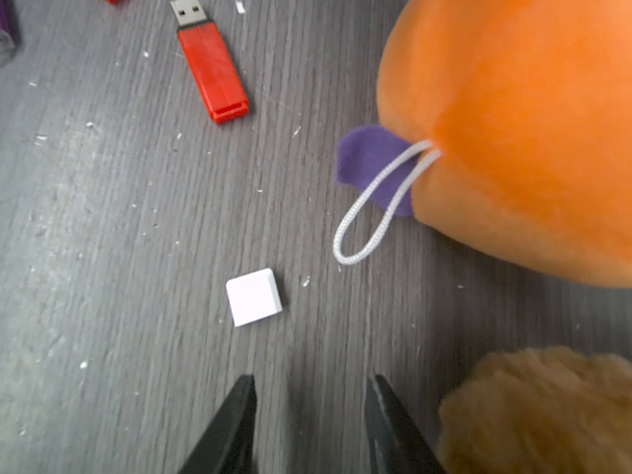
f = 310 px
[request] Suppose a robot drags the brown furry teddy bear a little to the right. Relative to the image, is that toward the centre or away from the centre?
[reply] away from the centre
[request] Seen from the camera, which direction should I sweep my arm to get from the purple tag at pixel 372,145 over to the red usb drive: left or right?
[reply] left
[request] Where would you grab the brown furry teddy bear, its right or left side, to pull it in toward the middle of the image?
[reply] left
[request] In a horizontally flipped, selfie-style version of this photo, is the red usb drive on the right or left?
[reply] right
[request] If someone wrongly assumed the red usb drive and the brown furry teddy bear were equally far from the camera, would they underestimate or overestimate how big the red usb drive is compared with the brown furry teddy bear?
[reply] underestimate
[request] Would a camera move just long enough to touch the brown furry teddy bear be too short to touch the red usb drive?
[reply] yes
